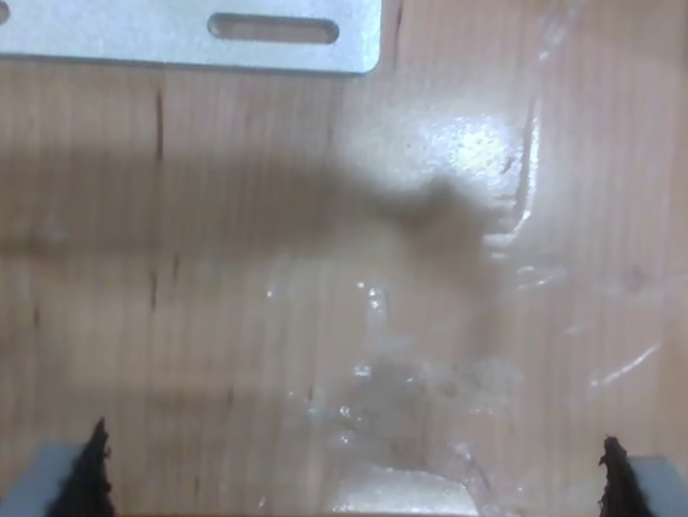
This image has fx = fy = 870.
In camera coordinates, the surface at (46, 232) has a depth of 207 millimetres.
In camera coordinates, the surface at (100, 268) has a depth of 209 millimetres.
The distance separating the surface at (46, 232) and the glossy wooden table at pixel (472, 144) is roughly 104 millimetres.
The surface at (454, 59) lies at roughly 215 millimetres from the camera.
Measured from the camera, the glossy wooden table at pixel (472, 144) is 217 millimetres away.
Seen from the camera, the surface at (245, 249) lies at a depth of 213 millimetres.
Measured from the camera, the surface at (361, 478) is 221 millimetres away.
